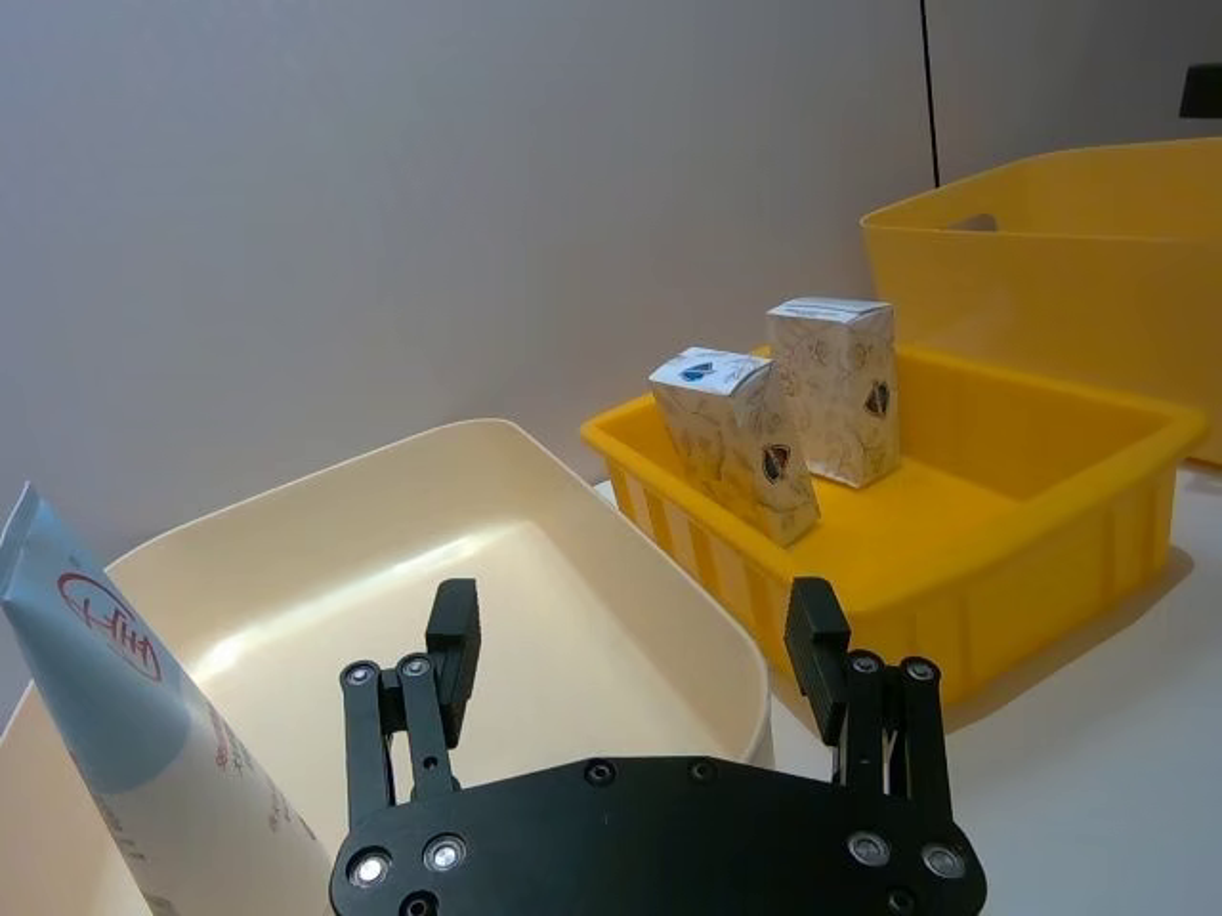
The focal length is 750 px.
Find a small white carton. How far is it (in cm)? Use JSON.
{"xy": [718, 399], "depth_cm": 34.9}
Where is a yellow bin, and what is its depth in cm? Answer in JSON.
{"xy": [1072, 266], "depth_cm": 37.9}
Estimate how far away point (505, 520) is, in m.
0.484
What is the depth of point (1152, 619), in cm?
29.1
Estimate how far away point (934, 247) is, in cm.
45.7
